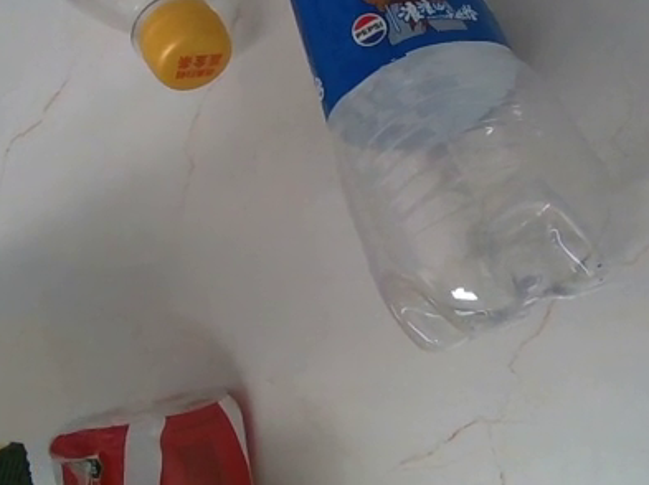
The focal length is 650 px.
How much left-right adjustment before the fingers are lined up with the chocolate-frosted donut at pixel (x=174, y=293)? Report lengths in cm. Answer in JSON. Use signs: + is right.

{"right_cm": null}

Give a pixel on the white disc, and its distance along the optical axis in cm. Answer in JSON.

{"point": null, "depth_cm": null}

Distance from the jaw tips to the blue-labelled bottle at pixel (x=425, y=66) along the approach axis? Report lengths in cm. Answer in JSON.

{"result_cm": 8.1}

